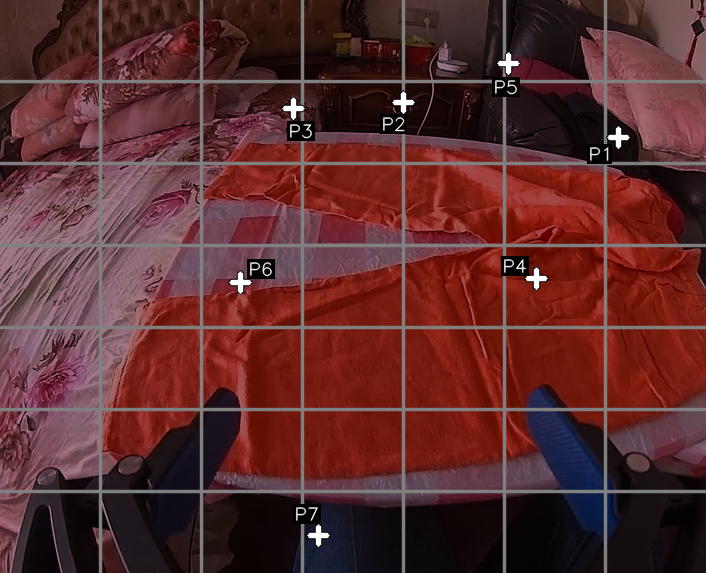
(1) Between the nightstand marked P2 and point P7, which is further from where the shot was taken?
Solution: the nightstand marked P2
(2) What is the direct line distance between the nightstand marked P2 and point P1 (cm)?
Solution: 74.0 cm
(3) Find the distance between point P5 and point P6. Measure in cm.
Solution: 120.0 cm
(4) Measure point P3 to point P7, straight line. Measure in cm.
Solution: 124.9 cm
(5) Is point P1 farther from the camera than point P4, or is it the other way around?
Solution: point P1
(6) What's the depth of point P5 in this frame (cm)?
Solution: 97.3 cm
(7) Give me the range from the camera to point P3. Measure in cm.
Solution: 113.8 cm
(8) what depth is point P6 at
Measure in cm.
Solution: 38.9 cm
